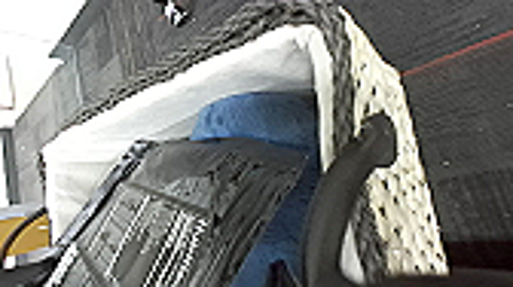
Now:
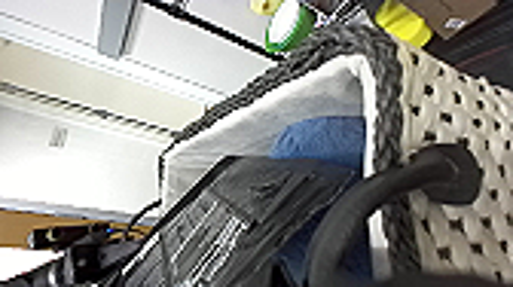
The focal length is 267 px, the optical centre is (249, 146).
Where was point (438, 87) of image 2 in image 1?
[371, 62]
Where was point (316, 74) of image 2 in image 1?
[256, 45]
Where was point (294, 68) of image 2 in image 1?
[231, 37]
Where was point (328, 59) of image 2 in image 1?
[272, 29]
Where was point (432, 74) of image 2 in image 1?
[365, 50]
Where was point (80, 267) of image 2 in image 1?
out of view
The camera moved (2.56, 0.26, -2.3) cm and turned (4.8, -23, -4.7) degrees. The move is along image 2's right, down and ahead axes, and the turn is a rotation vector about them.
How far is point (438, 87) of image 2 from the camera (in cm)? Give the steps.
Same point in image 1: (371, 62)
Lens distortion: small
Without the rotation = (371, 62) rotated by (-4.8, 23, 4.7) degrees = (543, 80)
Disparity in x = 543 - 438 = 105 px
Pixels from centre = 543 - 249 = 294 px
Depth = (focal length * move right - pixels from centre * move ahead) / disparity = (267 * 2.56 - 294 * (-2.3)) / 105 = (683.52 - (-676.2)) / 105 = 1359.72 / 105 = 12.9 cm
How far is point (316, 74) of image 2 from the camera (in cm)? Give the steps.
Same point in image 1: (256, 45)
Lens distortion: small
Without the rotation = (256, 45) rotated by (-4.8, 23, 4.7) degrees = (377, 67)
Disparity in x = 377 - 316 = 61 px
Pixels from centre = 377 - 249 = 128 px
Depth = (focal length * move right - pixels from centre * move ahead) / disparity = (267 * 2.56 - 128 * (-2.3)) / 61 = (683.52 - (-294.4)) / 61 = 977.92 / 61 = 16.0 cm
